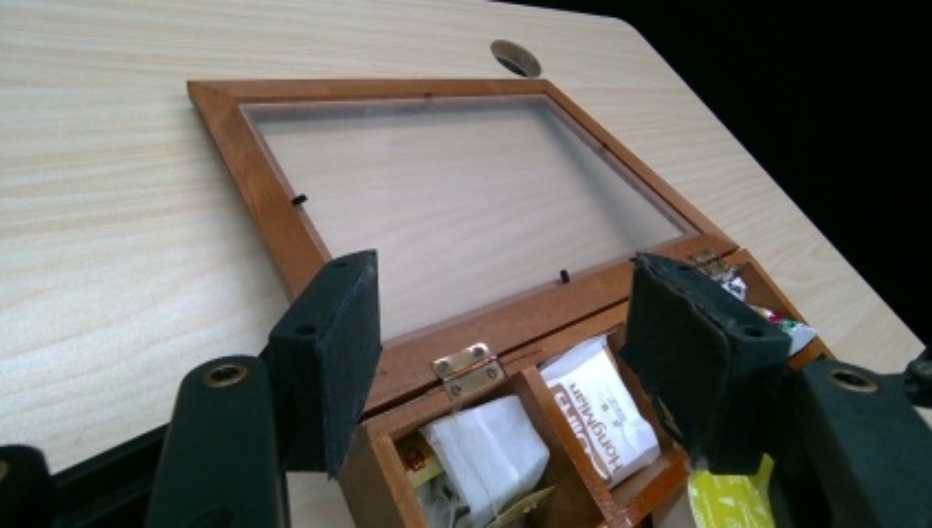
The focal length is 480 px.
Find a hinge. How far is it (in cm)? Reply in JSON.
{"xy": [467, 370], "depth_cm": 16.7}
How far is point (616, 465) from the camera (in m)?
0.19
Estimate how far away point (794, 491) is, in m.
0.07
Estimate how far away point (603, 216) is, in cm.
33.8
